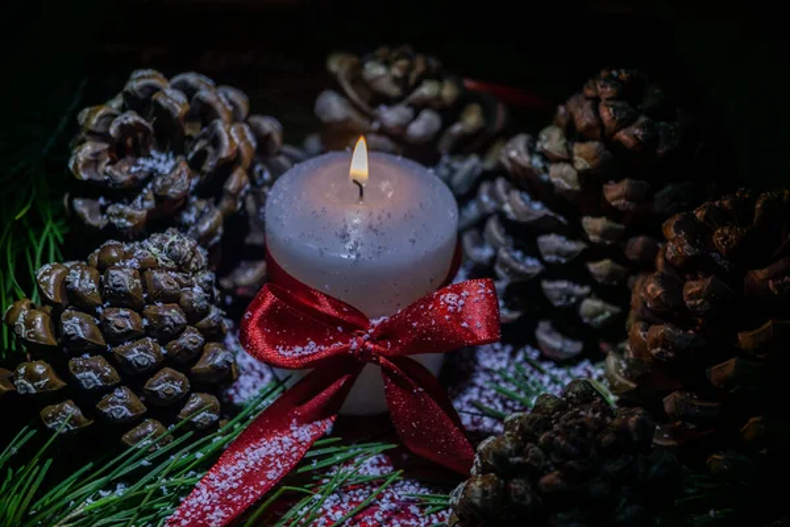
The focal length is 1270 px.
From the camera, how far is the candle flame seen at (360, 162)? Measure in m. 0.365 m
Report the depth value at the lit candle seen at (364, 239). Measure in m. 0.356 m
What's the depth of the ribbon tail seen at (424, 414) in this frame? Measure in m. 0.360 m
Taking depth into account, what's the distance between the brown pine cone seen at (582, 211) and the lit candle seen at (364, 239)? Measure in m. 0.068 m
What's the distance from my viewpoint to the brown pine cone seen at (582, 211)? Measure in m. 0.377 m
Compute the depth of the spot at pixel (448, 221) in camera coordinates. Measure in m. 0.369 m
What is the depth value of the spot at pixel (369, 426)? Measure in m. 0.382 m
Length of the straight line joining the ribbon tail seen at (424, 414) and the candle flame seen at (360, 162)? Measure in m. 0.074 m
